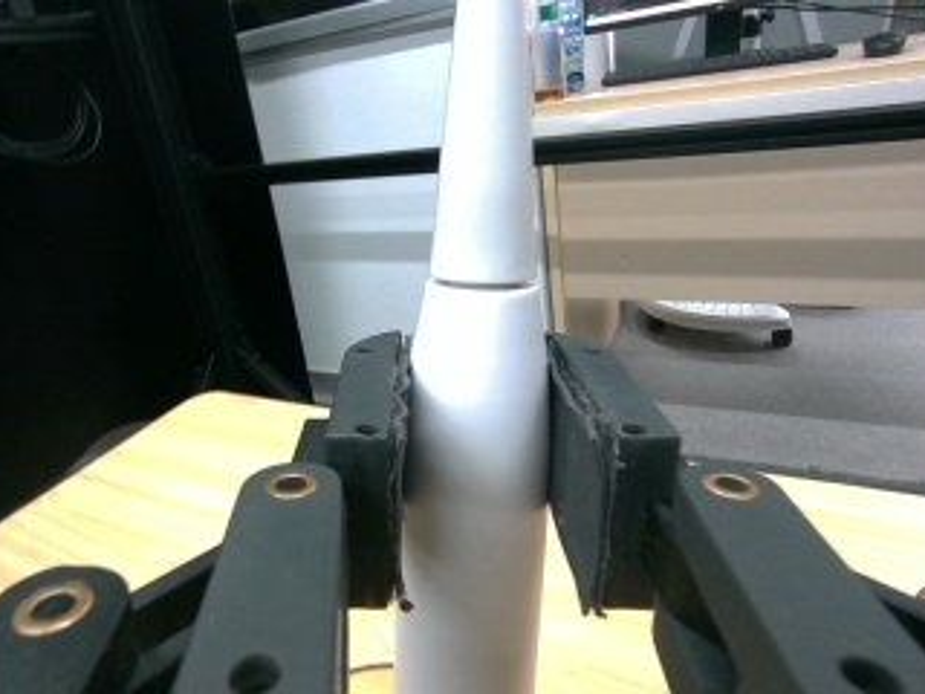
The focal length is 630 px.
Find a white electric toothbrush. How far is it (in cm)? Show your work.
Pixel: (475, 455)
Endpoints: (415, 344), (545, 351)
Apparent span = sqrt((545 - 415)^2 + (351 - 344)^2) = 130 px
True span ≈ 2.0 cm
Depth = focal length * true span / apparent span = 630 * 2.0 / 130 = 9.7 cm
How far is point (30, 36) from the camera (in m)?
1.081
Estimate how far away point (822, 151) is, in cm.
103.7
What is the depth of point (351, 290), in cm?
157.1
